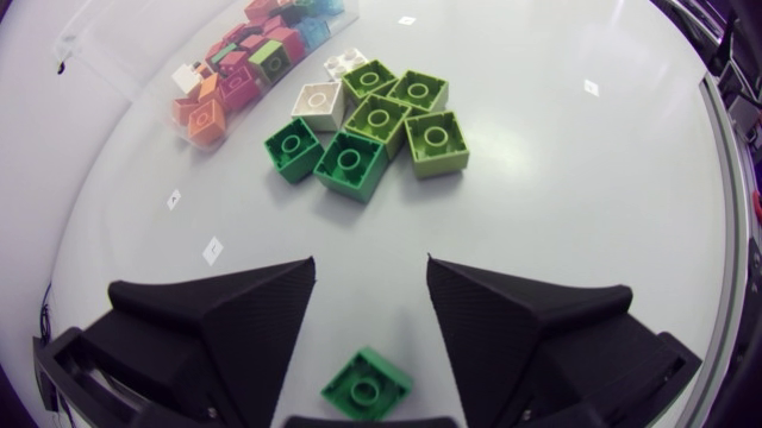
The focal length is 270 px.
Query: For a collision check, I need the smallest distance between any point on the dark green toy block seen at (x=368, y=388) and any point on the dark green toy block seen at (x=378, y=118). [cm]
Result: 10.6 cm
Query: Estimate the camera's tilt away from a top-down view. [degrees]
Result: 22 degrees
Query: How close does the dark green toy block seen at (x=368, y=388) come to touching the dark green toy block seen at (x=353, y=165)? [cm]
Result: 7.9 cm
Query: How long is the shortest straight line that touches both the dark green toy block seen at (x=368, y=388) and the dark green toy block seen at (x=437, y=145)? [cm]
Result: 9.5 cm
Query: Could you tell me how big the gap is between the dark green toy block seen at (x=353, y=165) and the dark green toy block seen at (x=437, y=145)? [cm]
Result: 1.4 cm
